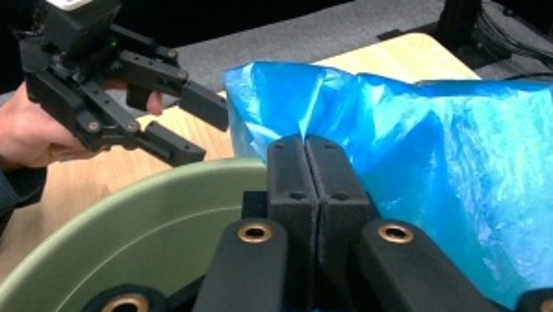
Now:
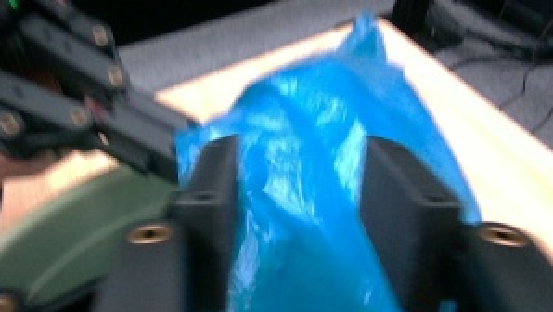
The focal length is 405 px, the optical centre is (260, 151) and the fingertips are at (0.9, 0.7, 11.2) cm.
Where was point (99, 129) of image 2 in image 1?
[142, 135]
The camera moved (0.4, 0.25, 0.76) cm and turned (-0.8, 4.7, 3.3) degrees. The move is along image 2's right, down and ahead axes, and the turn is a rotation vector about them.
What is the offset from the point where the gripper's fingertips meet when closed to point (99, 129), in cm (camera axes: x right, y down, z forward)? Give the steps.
In image 1: (142, 135)
Lens distortion: small
Corrected for the turn = (142, 135) rotated by (0.8, -4.7, -3.3) degrees = (104, 137)
Disparity in y = 137 − 129 = 8 px, too small to triangulate
Estimated depth ≈ 14.6 cm
Right of the camera = (x − centre x) × depth / focal length = (99 − 260) × 14.6 / 405 = -5.8 cm
Down from the camera = (y − centre y) × depth / focal length = (129 − 151) × 14.6 / 405 = -0.8 cm
Offset = (right, down, depth) − fingertips = (-5.8, -0.8, 14.6) − (0.9, 0.7, 11.2) = (-6.7, -1.5, 3.4) cm
Between the fingers? no
